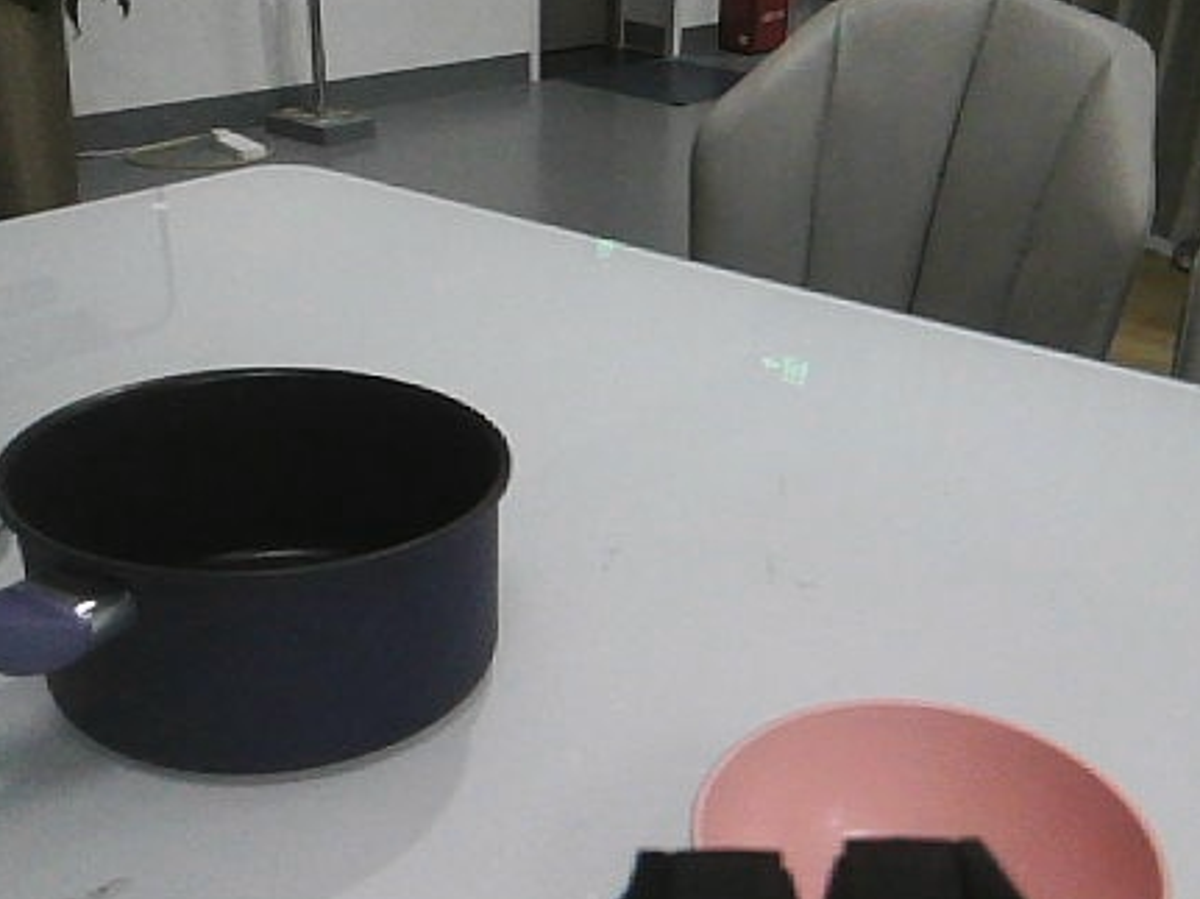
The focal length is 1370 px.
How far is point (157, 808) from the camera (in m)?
0.454
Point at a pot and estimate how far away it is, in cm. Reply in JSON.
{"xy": [260, 591], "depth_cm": 43.1}
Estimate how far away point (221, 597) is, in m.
0.430
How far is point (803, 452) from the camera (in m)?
0.754
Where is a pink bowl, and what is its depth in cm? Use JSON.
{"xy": [828, 775], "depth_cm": 44.0}
